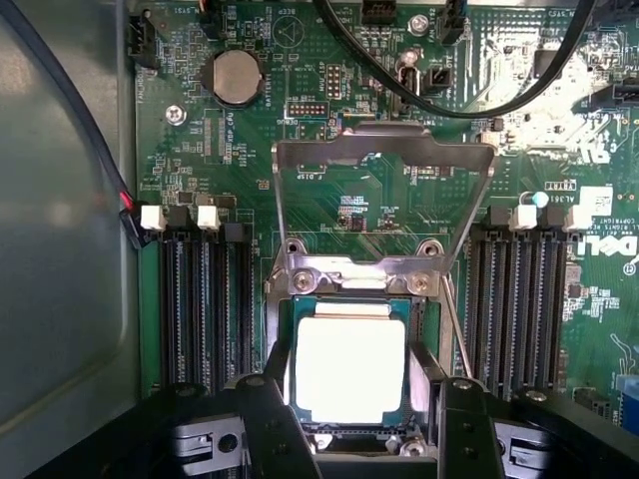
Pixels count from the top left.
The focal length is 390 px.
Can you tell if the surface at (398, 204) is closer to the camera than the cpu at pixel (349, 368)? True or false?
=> False
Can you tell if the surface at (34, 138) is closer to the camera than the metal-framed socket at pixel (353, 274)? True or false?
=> True
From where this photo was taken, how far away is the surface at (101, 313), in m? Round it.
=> Around 0.14 m
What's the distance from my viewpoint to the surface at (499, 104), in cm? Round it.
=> Around 15 cm
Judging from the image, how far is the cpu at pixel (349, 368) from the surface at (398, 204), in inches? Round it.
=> Around 3 in
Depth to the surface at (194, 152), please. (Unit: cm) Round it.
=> Around 16 cm
